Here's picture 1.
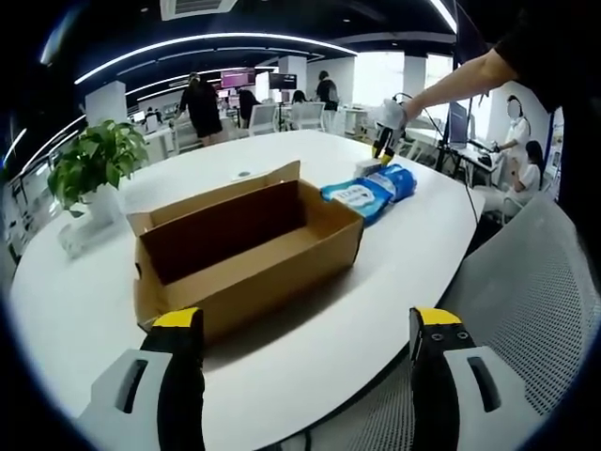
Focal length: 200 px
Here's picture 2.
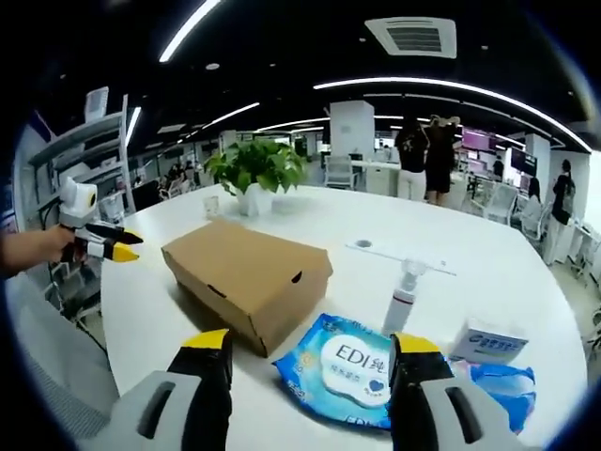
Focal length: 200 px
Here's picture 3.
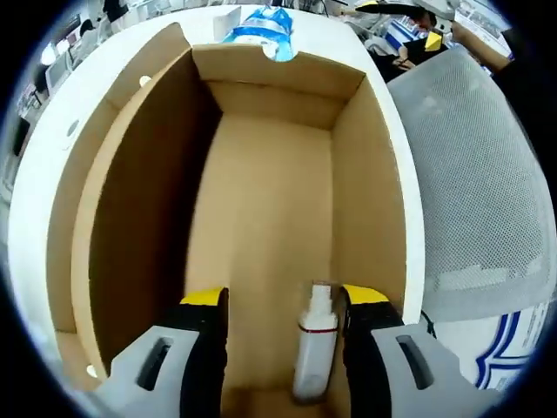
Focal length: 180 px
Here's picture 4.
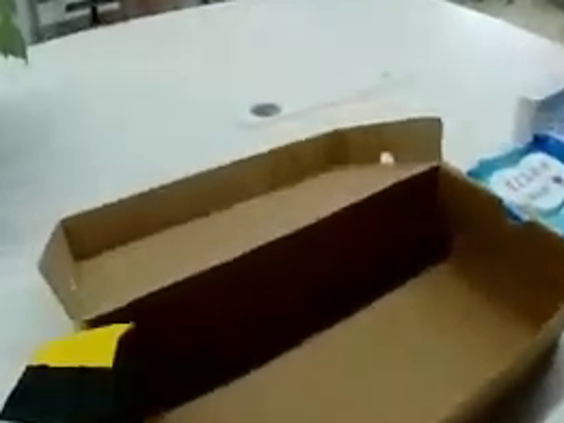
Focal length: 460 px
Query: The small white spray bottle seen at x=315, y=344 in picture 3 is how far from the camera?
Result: 0.108 meters
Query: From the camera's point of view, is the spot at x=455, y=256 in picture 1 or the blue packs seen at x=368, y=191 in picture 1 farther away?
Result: the blue packs seen at x=368, y=191 in picture 1
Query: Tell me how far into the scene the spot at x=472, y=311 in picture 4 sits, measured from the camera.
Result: 0.334 meters
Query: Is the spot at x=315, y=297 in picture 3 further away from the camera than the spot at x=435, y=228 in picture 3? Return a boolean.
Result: false
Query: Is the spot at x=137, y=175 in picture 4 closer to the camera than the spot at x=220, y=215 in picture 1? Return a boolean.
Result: false
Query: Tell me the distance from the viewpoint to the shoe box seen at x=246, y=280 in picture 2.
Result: 0.230 meters
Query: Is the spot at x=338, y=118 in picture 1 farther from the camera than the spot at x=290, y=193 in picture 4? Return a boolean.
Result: true
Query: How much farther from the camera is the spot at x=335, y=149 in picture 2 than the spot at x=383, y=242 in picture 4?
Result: 4.924 meters
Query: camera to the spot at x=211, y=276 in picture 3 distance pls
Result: 0.135 meters
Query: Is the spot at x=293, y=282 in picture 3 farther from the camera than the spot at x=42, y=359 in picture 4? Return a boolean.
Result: true
